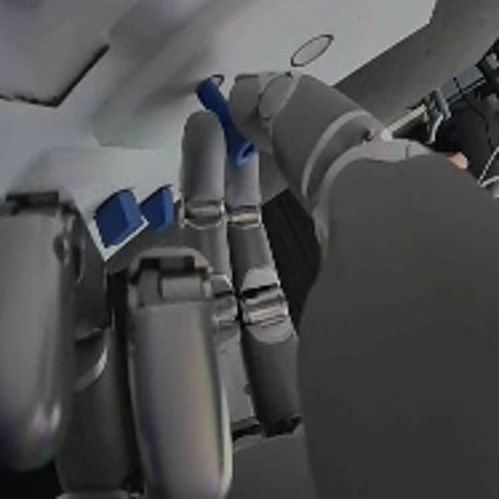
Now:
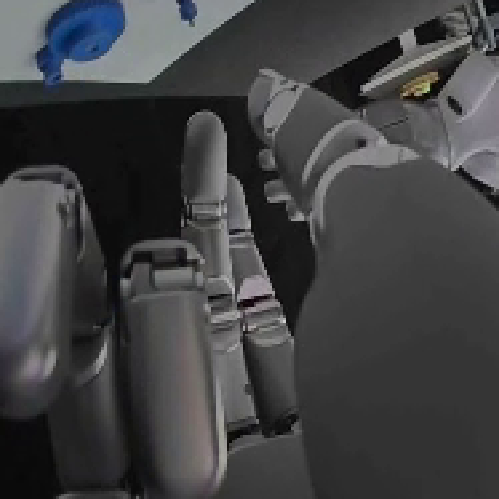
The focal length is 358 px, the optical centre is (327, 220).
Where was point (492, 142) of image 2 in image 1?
hidden
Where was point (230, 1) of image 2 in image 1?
hidden
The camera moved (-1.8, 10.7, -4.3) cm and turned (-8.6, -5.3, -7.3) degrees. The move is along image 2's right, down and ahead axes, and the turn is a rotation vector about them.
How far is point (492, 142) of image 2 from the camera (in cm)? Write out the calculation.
Match in image 1: hidden, so can't triangulate
Depth by eye ≈ 35.7 cm
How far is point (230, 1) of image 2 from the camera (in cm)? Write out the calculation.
Match in image 1: hidden, so can't triangulate
Depth by eye ≈ 30.7 cm
